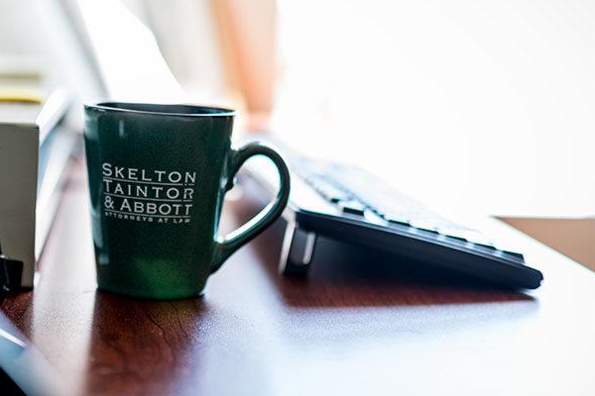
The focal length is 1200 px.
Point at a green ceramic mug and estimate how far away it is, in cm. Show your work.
Pixel: (166, 196)
Endpoints: (164, 298), (168, 105)
Apparent span = √((168 - 164)² + (298 - 105)²) = 193 px
Actual span ≈ 11.2 cm
Depth = focal length × actual span / apparent span = 1200 × 11.2 / 193 = 69.6 cm
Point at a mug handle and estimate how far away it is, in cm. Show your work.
Pixel: (263, 215)
Endpoints: (212, 272), (273, 150)
Apparent span = √((273 - 212)² + (272 - 150)²) = 136 px
Actual span ≈ 8.2 cm
Depth = focal length × actual span / apparent span = 1200 × 8.2 / 136 = 72.4 cm
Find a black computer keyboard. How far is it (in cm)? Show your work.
Pixel: (385, 227)
Endpoints: (250, 172), (542, 274)
Apparent span = √((542 - 250)² + (274 - 172)²) = 309 px
Actual span ≈ 20.2 cm
Depth = focal length × actual span / apparent span = 1200 × 20.2 / 309 = 78.4 cm
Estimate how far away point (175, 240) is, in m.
0.695
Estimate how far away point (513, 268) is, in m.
0.769
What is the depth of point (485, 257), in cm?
76.9
